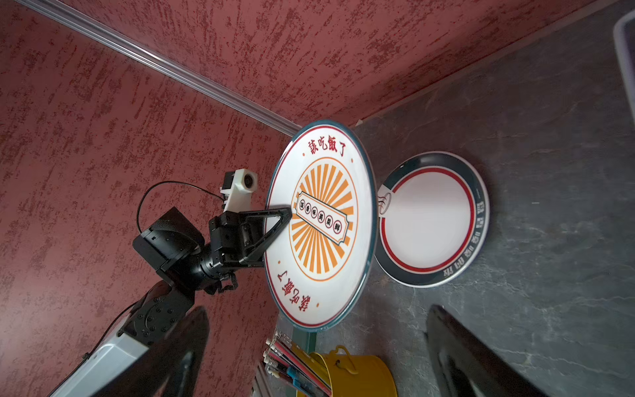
Q: If air were blown at the round plate at (433, 200) from the photo's middle outward, which way would the round plate at (433, 200) be pushed, right or left?
A: Right.
Q: To close the sideways distance to the yellow pencil cup at (360, 375), should the arm shift right or left as seen by the wrist camera?
A: Right.
Q: If the yellow pencil cup at (360, 375) slid straight toward the gripper, which way would it move across this image, right or left?
A: Left.
